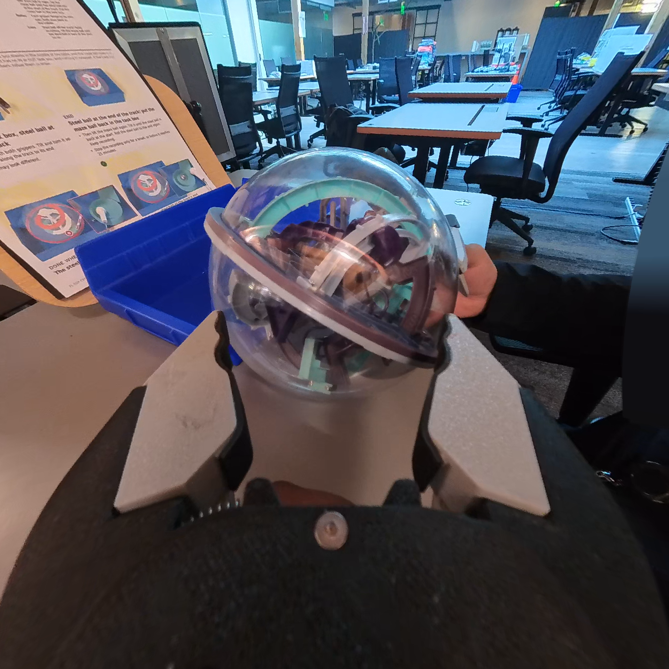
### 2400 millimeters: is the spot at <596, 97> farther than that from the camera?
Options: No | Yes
No

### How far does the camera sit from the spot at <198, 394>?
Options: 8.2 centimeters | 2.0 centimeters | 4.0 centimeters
8.2 centimeters

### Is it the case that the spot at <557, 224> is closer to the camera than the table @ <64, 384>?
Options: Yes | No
No

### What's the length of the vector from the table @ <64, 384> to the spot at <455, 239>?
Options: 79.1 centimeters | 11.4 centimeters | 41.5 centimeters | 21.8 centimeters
41.5 centimeters

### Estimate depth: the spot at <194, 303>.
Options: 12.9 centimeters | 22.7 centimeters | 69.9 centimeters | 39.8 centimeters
39.8 centimeters

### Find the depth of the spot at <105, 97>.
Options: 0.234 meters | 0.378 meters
0.378 meters

